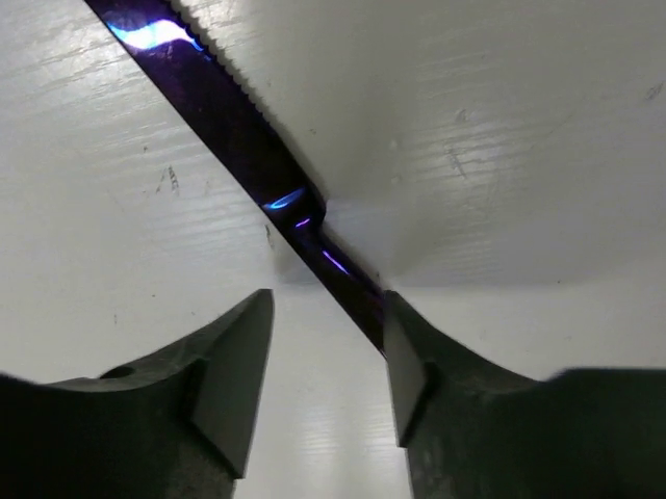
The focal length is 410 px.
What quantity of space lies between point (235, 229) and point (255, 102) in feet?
0.153

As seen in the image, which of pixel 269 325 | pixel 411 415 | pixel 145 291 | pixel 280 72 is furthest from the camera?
pixel 145 291

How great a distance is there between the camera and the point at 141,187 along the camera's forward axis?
0.433 feet

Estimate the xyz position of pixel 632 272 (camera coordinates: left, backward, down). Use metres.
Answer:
(-0.108, -0.150, 0.010)

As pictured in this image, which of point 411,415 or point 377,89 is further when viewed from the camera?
point 377,89

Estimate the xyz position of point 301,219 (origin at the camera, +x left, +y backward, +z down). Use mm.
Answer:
(14, -137, -9)

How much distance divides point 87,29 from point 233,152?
0.151 feet

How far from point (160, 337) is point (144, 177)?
0.278 feet

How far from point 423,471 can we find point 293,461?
0.219m

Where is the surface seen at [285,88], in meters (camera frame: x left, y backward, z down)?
(0.015, -0.111, -0.043)

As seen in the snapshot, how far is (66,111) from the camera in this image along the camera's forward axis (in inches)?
4.57

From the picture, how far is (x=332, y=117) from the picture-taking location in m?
0.115

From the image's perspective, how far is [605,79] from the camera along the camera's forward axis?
107 millimetres

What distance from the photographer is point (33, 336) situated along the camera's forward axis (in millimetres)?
185

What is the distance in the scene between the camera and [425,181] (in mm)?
128

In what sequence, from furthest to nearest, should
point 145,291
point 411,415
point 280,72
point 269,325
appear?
point 145,291 > point 269,325 > point 280,72 > point 411,415

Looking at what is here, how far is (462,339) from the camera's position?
178 mm

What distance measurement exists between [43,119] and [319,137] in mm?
81

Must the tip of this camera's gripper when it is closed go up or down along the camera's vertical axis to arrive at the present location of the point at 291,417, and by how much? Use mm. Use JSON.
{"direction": "down", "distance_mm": 76}

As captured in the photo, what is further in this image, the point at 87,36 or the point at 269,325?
the point at 269,325

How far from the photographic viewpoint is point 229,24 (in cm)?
10.1

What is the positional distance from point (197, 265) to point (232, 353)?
67 millimetres

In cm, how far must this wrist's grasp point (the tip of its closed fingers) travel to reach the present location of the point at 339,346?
4.3

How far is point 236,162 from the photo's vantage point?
0.406ft

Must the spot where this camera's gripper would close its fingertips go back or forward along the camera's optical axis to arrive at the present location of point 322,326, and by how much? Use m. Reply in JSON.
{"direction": "forward", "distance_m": 0.026}

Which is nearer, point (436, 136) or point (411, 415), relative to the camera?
point (411, 415)

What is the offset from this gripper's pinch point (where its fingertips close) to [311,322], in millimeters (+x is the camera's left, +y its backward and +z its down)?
(7, -24, 13)
